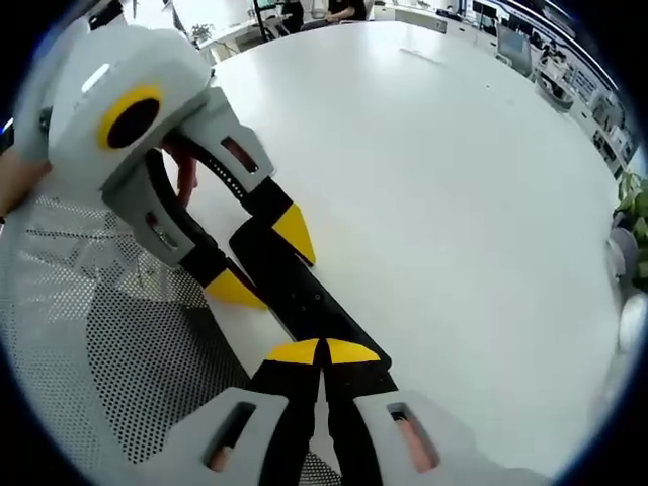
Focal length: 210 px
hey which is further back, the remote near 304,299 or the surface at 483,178 surface at 483,178
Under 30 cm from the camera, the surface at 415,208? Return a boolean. True
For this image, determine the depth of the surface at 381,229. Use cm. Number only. 16.9
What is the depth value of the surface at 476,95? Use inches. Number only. 9.5
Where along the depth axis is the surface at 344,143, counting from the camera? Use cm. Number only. 21.1
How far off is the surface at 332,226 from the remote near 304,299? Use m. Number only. 0.065
